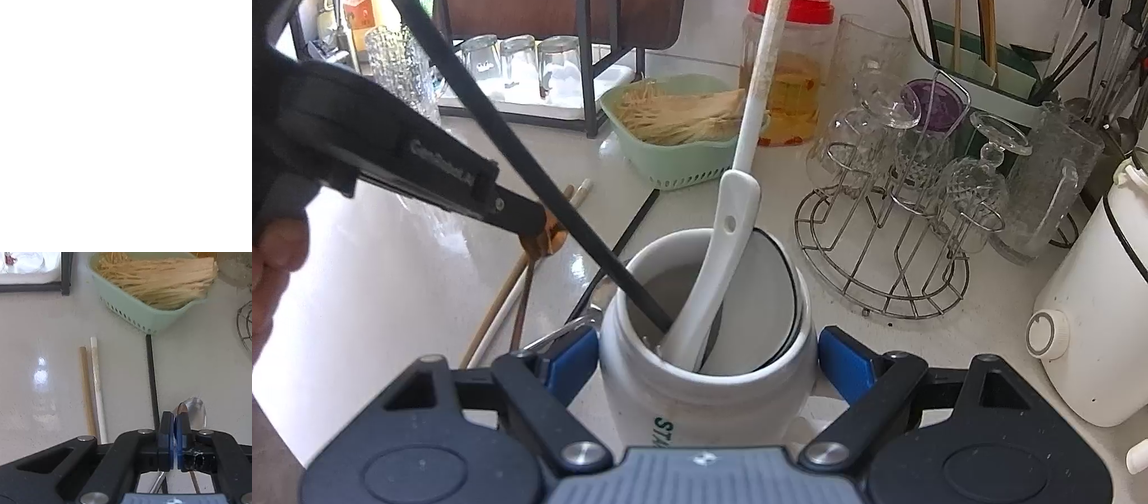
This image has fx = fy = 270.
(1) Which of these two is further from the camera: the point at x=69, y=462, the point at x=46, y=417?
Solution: point at x=46, y=417
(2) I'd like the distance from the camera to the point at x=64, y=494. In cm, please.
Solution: 7.6
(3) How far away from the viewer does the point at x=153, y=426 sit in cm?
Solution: 26.8
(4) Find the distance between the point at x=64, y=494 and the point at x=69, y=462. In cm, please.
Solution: 1.3
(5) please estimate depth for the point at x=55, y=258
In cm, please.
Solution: 37.2
